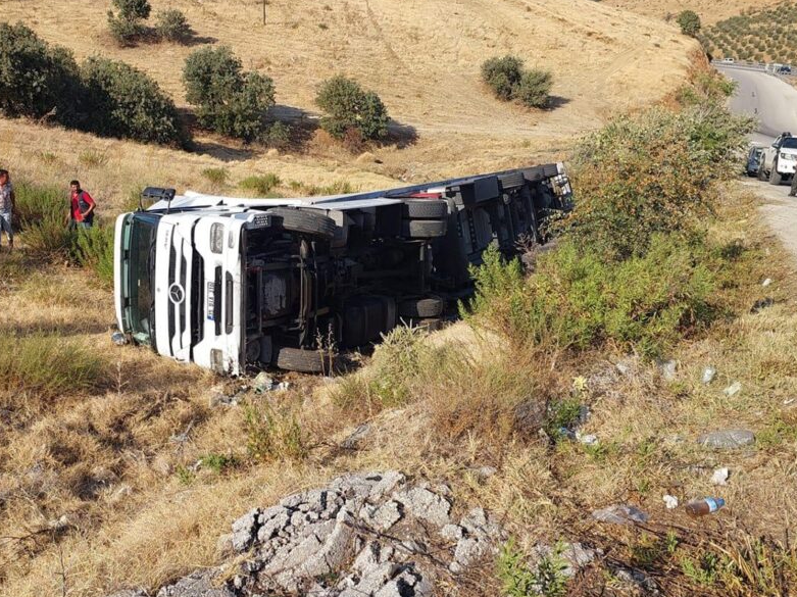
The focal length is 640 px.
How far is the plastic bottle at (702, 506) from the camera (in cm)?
347.7
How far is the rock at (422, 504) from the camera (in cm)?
355.9
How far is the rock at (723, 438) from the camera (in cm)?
417.2
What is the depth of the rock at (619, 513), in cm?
344.1
